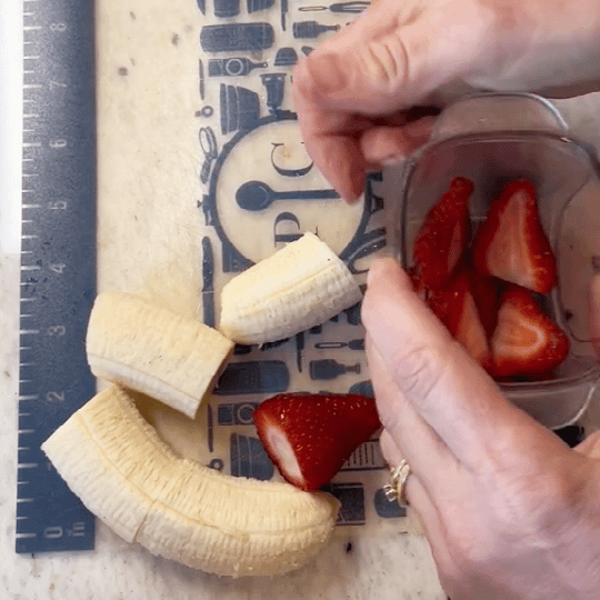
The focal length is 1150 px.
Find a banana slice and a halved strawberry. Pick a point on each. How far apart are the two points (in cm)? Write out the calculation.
Banana slice: pixel (183, 497), depth ≈ 44.7 cm
Halved strawberry: pixel (313, 433), depth ≈ 44.6 cm
Offset across the image ≈ 5.6 cm
Depth offset = 44.7 - 44.6 = 0.1 cm
Total distance = sqrt(offset across the image^2 + depth offset^2) = sqrt(5.6^2 + 0.1^2) = 5.6 cm
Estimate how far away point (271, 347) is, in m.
0.47
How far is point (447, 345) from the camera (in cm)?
37.2
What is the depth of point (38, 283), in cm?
47.8
